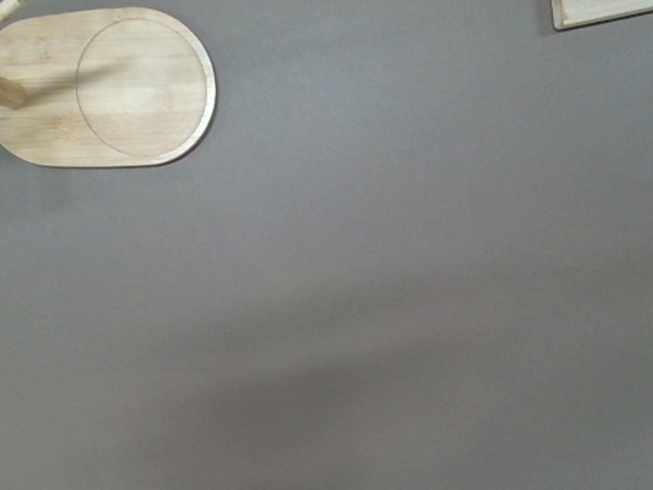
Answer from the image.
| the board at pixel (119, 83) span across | 175 mm. |
